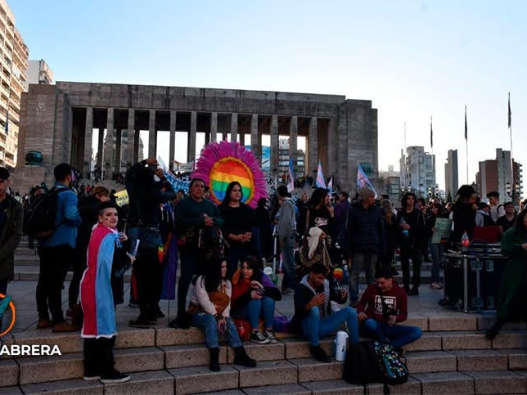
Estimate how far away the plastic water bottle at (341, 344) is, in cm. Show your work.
Edge pixels: (342, 330), (338, 361)
Real size: about 34.6 cm
Size in the image = sqrt((342 - 338)^2 + (361 - 330)^2) = 31 px
Focal length: about 430 px
Distance from the camera = focal length * real size / size in the image = 430 * 34.6 / 31 = 479.9 cm
